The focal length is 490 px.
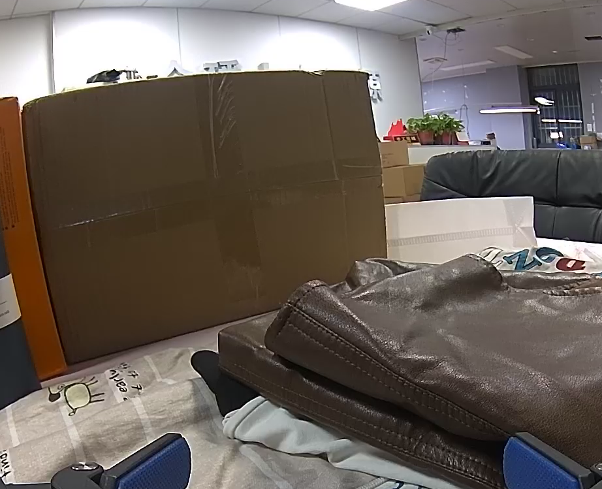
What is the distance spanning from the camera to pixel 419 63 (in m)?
5.783

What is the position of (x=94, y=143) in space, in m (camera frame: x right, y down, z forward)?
(-0.206, -0.106, 0.451)

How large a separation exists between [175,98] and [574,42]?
617.7cm

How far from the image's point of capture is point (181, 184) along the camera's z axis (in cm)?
49.8

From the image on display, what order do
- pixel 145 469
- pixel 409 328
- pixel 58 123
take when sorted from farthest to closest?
pixel 58 123 → pixel 409 328 → pixel 145 469

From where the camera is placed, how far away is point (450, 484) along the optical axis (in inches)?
7.46

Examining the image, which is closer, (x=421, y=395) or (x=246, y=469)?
(x=421, y=395)

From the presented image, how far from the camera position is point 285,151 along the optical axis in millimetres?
549

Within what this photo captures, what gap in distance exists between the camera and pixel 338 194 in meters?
0.581

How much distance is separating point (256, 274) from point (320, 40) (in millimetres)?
4942

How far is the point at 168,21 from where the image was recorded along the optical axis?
3.984 m

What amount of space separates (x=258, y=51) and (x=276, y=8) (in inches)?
18.96

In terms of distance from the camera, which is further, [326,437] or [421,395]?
[326,437]

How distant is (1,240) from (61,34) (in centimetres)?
399.8

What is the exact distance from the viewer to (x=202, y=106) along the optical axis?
50.3cm

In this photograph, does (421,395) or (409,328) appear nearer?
(421,395)

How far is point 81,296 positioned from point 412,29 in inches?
226.96

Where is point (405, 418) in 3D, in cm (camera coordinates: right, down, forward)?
(4.6, 7.7, 20.3)

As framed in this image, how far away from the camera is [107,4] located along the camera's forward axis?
359.1 centimetres

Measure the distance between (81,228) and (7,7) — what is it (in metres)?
3.824

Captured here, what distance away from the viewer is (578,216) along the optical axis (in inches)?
58.67

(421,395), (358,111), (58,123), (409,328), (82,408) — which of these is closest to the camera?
(421,395)

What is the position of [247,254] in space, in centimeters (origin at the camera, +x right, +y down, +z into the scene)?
(-5.9, 1.1, 54.0)
